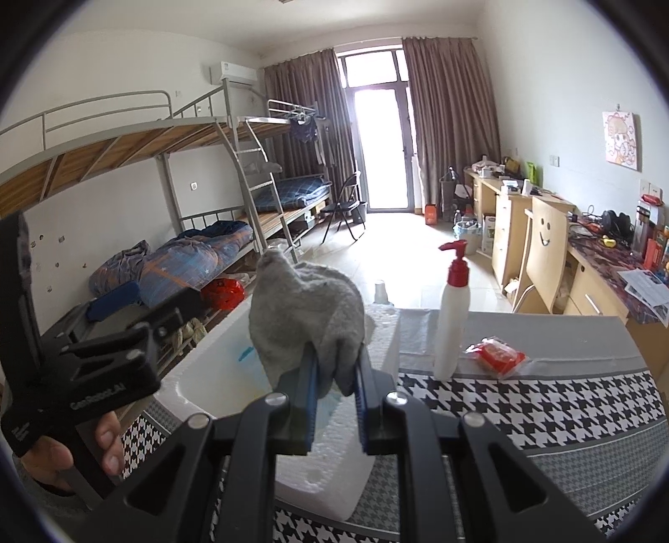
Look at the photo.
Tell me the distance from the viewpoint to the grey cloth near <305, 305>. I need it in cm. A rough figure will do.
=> The z-distance from the camera to the grey cloth near <305, 305> is 13cm.
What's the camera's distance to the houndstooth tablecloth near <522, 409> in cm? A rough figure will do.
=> The z-distance from the camera to the houndstooth tablecloth near <522, 409> is 25cm.
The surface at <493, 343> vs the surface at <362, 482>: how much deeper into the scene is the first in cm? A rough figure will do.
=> Measured from the camera, the surface at <493, 343> sits behind the surface at <362, 482> by 15cm.
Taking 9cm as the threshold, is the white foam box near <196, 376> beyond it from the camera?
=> yes
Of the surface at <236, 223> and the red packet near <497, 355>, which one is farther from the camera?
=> Between the red packet near <497, 355> and the surface at <236, 223>, the greater distance from the camera belongs to the surface at <236, 223>.
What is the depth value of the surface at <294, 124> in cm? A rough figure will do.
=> The distance between the lens and the surface at <294, 124> is 243cm.
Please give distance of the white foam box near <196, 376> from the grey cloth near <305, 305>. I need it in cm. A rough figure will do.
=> The distance from the white foam box near <196, 376> to the grey cloth near <305, 305> is 16cm.
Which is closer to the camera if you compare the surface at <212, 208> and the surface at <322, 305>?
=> From the camera's viewpoint, the closer of the surface at <212, 208> and the surface at <322, 305> is the surface at <322, 305>.
